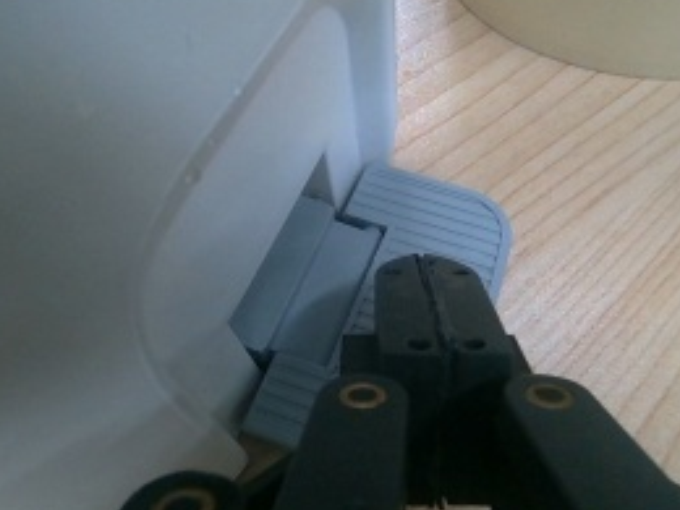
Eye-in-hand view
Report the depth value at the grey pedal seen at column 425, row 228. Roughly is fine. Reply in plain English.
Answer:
Looks like 5 in.
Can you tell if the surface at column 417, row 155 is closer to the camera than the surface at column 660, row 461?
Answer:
No.
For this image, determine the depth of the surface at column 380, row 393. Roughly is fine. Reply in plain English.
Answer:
Around 3 in.
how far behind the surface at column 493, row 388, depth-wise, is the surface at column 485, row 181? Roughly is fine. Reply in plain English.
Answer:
The surface at column 485, row 181 sits 3 in further back.
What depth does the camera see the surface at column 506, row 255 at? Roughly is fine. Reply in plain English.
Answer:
Somewhere near 5 in.
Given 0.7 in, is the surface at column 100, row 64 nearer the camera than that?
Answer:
No.
